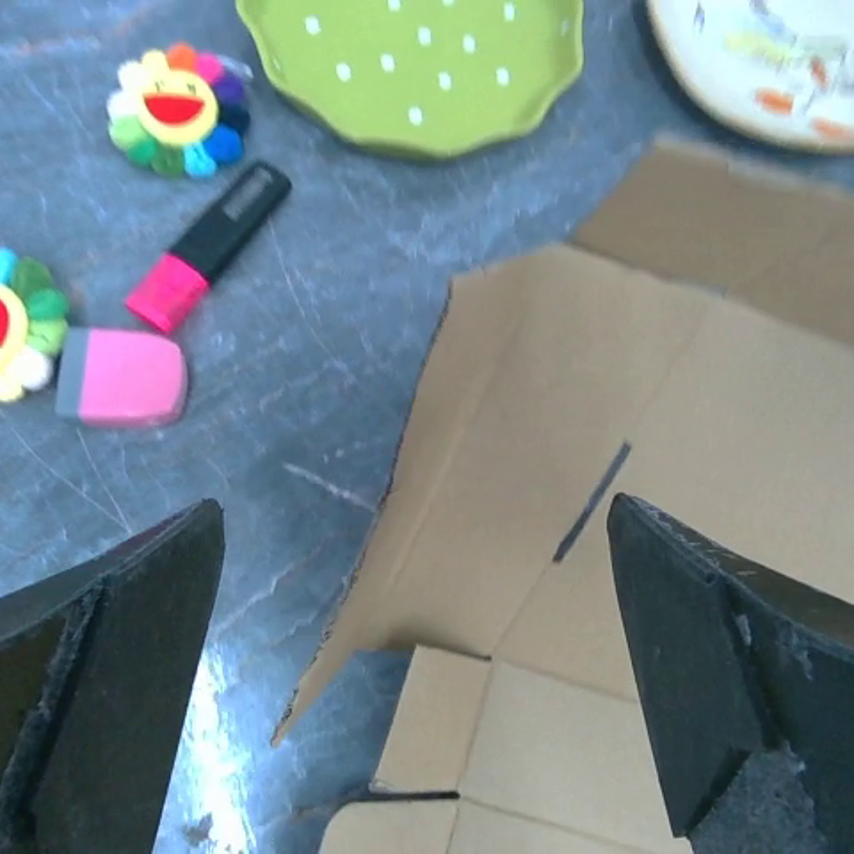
Question: To slide the thin cardboard at pixel (746,401) away from the centre of the photo, which side of it should you push on, right or left?
Answer: left

Question: If a grasp were aimed at the exact centre of this view, on which side of the gripper would the slit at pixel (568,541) be, right or left?
Answer: right

